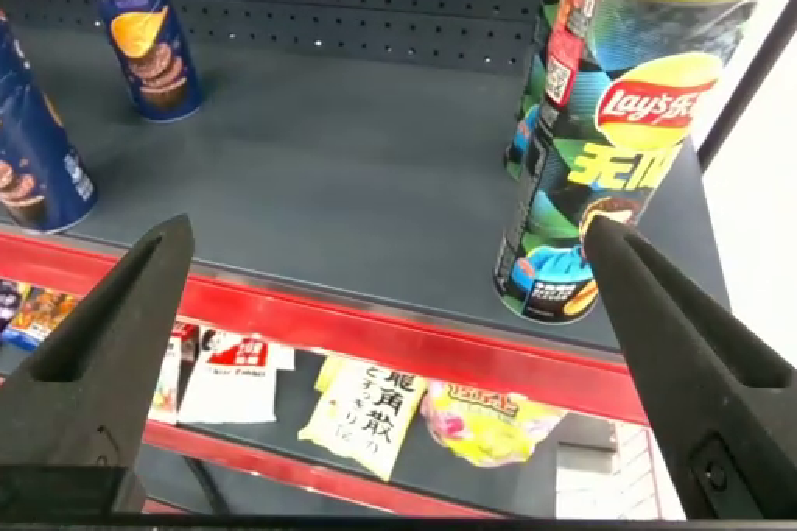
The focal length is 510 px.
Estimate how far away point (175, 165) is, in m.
0.433
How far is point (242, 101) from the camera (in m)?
0.491
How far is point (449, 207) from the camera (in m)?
0.379
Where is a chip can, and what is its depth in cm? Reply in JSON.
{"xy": [648, 25], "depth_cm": 16.8}
